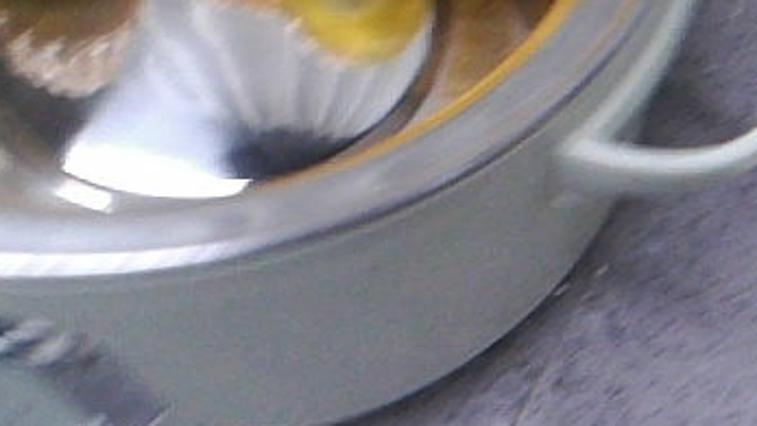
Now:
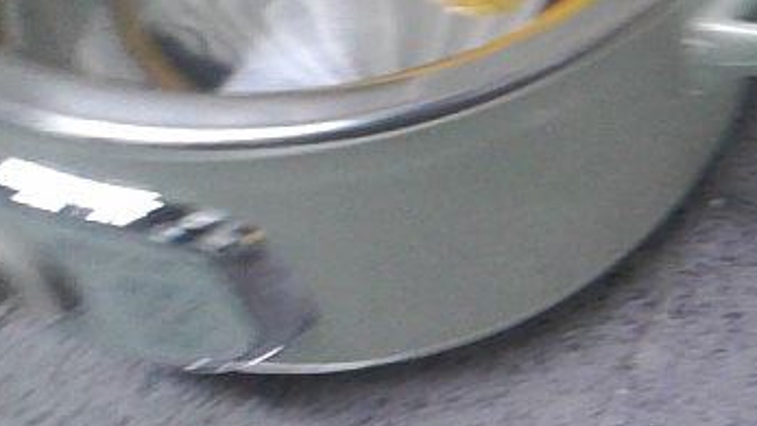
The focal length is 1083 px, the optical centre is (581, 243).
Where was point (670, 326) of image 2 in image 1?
[551, 399]
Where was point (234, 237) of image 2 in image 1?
[69, 343]
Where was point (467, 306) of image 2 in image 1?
[332, 399]
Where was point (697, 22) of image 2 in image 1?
[568, 148]
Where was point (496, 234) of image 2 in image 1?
[360, 337]
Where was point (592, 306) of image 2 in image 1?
[470, 379]
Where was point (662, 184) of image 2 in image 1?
[540, 274]
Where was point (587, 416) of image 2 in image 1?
out of view
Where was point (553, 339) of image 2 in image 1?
[428, 413]
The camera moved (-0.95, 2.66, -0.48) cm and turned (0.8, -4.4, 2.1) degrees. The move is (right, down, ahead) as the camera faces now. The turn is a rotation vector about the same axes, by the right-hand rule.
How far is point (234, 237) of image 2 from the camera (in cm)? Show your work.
Same point in image 1: (69, 343)
Lens distortion: small
Without the rotation = (69, 343) rotated by (-0.8, 4.4, -2.1) degrees = (171, 371)
Shift in y = 371 - 237 = 134 px
Pixels from centre = 371 - 243 = 128 px
Depth = (focal length * move down - pixels from centre * move ahead) / shift = (1083 * 2.66 - 128 * (-0.48)) / 134 = (2880.78 - (-61.44)) / 134 = 2942.22 / 134 = 22.0 cm
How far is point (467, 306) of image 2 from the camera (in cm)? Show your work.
Same point in image 1: (332, 399)
Lens distortion: small
Without the rotation = (332, 399) rotated by (-0.8, 4.4, -2.1) degrees = (424, 420)
Shift in y = 420 - 306 = 114 px
Pixels from centre = 420 - 243 = 177 px
Depth = (focal length * move down - pixels from centre * move ahead) / shift = (1083 * 2.66 - 177 * (-0.48)) / 114 = (2880.78 - (-84.96)) / 114 = 2965.74 / 114 = 26.0 cm
